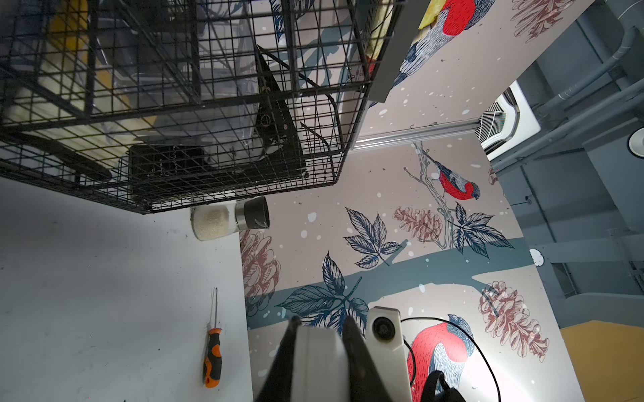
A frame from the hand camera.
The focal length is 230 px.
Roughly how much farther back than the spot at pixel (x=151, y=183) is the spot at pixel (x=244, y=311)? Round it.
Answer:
35 cm
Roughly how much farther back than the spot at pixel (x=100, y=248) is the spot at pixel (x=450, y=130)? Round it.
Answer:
67 cm
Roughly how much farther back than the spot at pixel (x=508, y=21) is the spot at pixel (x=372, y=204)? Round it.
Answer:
27 cm
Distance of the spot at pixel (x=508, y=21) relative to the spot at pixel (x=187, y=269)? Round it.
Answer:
84 cm
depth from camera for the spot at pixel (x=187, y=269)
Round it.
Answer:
37 cm
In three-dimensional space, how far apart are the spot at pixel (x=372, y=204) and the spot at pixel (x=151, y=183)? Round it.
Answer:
66 cm
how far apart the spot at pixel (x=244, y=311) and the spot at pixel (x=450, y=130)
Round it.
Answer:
93 cm
